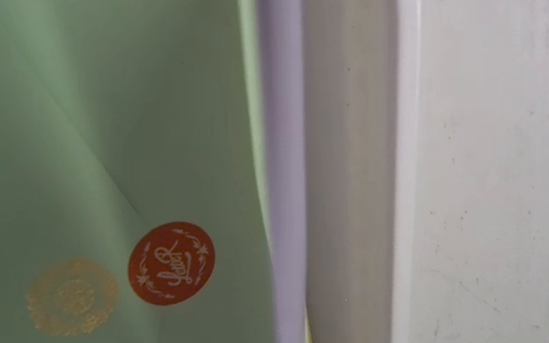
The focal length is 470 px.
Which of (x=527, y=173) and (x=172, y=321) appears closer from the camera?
(x=172, y=321)

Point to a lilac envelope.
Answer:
[279,69]

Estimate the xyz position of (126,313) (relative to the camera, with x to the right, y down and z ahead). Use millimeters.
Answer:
(-45, 41, 147)

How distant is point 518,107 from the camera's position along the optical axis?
16.9cm

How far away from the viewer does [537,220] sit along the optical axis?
0.186 meters

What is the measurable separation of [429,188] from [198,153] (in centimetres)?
9.9

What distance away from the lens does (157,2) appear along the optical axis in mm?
125

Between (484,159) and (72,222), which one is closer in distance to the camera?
(72,222)

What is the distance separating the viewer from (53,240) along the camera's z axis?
0.439 ft

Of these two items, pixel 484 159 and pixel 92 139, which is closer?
pixel 92 139

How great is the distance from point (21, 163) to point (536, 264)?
0.196 m

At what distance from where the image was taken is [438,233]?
0.195 meters

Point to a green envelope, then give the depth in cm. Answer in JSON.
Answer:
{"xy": [30, 107], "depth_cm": 12.2}

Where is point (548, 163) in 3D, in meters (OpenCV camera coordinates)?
(0.109, -0.003, 0.176)

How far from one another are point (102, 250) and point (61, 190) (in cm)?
2.0

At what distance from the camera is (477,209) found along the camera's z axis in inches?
7.39

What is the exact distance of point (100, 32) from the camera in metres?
0.121

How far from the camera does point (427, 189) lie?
188 millimetres

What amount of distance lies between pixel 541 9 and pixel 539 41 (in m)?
0.010
